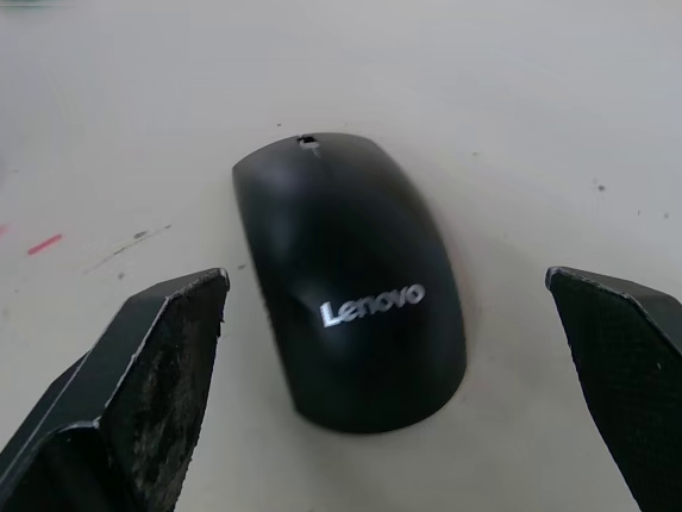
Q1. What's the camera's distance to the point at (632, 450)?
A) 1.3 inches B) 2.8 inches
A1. B

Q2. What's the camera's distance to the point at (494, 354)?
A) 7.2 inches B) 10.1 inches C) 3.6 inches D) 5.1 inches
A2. D

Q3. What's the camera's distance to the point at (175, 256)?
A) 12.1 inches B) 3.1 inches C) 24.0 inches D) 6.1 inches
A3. D

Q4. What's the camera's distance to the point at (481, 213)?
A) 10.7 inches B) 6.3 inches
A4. B

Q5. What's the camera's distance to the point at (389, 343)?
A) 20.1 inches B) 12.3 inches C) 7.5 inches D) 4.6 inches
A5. D

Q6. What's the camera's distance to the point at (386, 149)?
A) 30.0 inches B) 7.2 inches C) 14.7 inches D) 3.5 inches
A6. B

